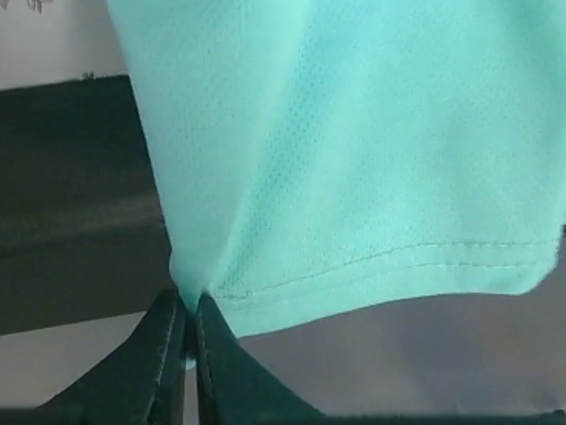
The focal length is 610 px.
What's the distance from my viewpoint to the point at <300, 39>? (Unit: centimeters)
Around 13.0 cm.
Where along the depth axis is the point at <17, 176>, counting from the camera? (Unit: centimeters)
Around 16.0 cm.
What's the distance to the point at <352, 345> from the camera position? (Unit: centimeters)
Around 34.1 cm.
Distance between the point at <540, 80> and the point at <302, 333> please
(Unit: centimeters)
Around 18.7 cm.
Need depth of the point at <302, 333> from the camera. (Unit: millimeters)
Around 306 mm.
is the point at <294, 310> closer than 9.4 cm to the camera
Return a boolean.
False
